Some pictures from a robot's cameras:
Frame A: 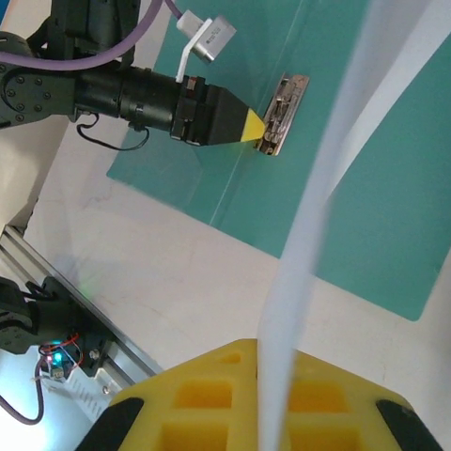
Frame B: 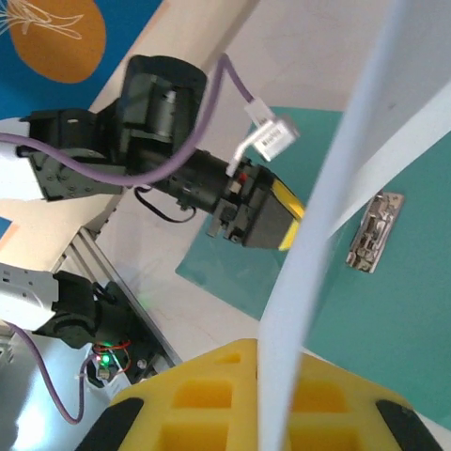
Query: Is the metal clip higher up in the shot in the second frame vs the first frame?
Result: no
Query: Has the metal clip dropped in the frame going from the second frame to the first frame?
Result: no
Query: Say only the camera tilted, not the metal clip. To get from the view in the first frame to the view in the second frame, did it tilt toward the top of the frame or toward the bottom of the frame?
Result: toward the top of the frame
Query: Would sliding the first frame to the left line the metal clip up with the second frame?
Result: no
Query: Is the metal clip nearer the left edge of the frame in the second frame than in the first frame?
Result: no
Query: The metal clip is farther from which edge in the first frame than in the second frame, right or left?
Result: right
